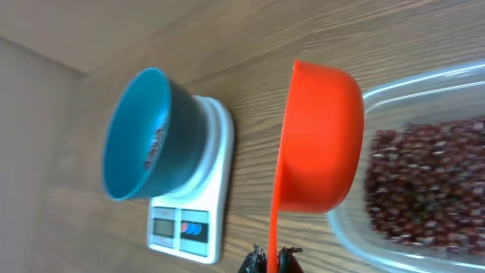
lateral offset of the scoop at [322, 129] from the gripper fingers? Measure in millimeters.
right by 15

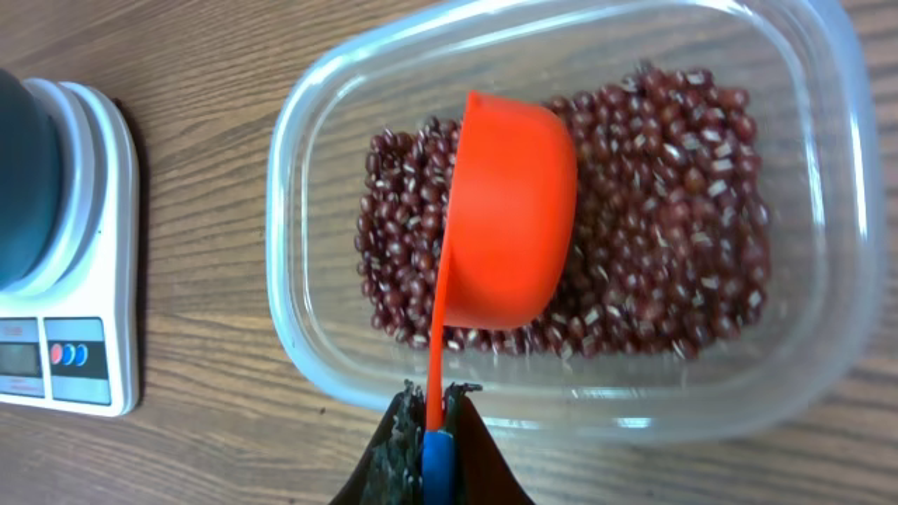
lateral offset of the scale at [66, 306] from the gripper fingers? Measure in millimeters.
left by 244

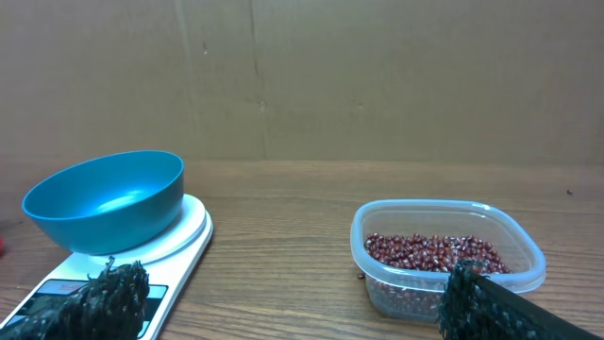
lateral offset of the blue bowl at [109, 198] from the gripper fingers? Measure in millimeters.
left by 266

